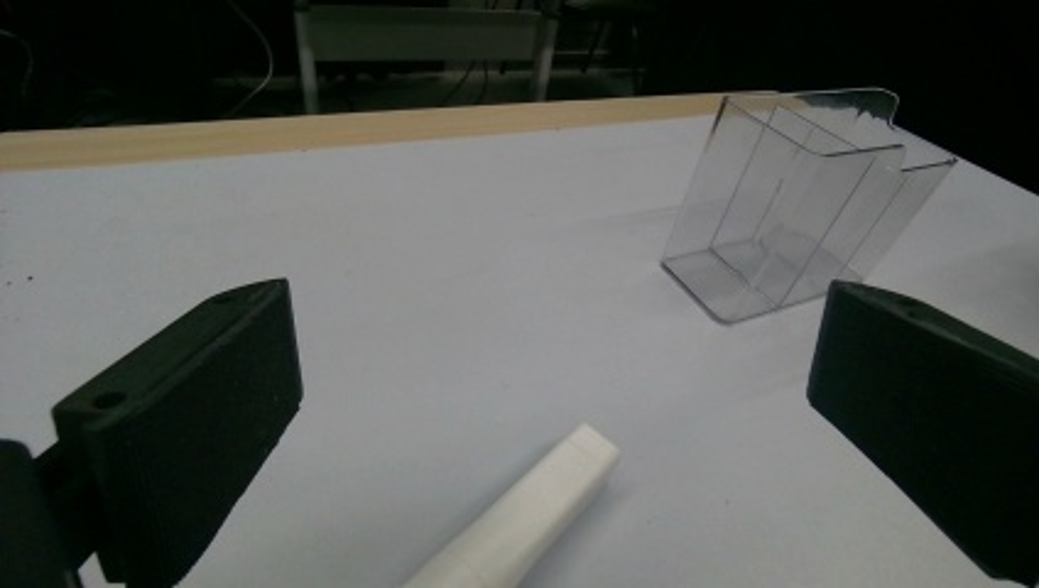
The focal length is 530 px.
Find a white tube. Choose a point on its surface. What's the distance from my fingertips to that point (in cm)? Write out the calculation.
Where the fingertips would meet: pixel (567, 303), depth ~ 11.2 cm
White tube: pixel (486, 559), depth ~ 15.6 cm
Forward = object depth - fingertip depth = 15.6 - 11.2 = 4.4 cm
Right of the fingertips ~ -2.0 cm
Down from the fingertips ~ 7.6 cm
Straight-line distance = sqrt(forward**2 + right**2 + down**2) = sqrt(4.4**2 + (-2.0)**2 + 7.6**2) = 9.0 cm
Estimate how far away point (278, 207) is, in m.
0.310
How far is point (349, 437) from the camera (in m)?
0.206
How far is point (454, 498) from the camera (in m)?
0.194
